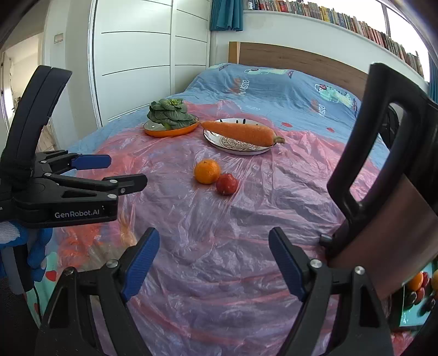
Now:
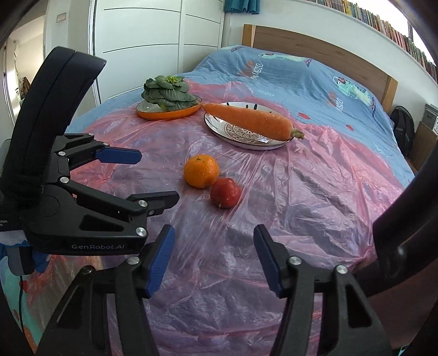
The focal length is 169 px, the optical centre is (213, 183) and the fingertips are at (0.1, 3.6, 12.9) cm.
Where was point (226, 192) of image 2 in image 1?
[227, 182]
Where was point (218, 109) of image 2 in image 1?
[214, 125]
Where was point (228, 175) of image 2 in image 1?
[227, 173]
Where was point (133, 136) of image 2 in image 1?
[147, 150]
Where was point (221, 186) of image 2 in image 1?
[223, 178]
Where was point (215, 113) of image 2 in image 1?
[212, 129]
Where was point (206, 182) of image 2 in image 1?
[212, 179]
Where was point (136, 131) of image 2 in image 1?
[149, 146]
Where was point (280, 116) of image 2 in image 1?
[264, 127]
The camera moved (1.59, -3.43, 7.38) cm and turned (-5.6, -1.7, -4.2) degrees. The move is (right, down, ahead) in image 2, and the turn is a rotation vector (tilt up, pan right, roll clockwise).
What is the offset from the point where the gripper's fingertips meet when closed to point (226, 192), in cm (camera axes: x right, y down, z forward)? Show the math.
In image 1: (227, 182)
Lens distortion: small
Without the rotation = (227, 182) rotated by (5.6, 1.7, 4.2) degrees = (233, 167)
Shift in y = 167 - 192 = -25 px
Pixels from centre = 167 - 183 = -16 px
Depth = (focal length · move down - pixels from centre · move ahead) / shift = (169 · (-3.43) - (-16) · 7.38) / (-25) = (-579.67 - (-118.08)) / (-25) = -461.59 / (-25) = 18.5 cm
Right of the camera = (x - centre x) · depth / focal length = (226 - 213) · 18.5 / 169 = 1.4 cm
Down from the camera = (y - centre y) · depth / focal length = (192 - 183) · 18.5 / 169 = 1.0 cm
Offset = (right, down, depth) - fingertips = (1.4, 1.0, 18.5) - (0.1, 3.6, 12.9) = (1.3, -2.6, 5.6) cm
Between the fingers? no
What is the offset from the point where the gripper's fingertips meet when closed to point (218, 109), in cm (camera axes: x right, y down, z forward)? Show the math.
In image 1: (214, 125)
Lens distortion: small
Without the rotation = (214, 125) rotated by (5.6, 1.7, 4.2) degrees = (224, 106)
Shift in x = 224 - 218 = 6 px, too small to triangulate
Depth ≈ 31.8 cm
Right of the camera ≈ 1.0 cm
Down from the camera ≈ -15.0 cm
Offset = (right, down, depth) - fingertips = (1.0, -15.0, 31.8) - (0.1, 3.6, 12.9) = (0.9, -18.6, 18.9) cm
Between the fingers? no
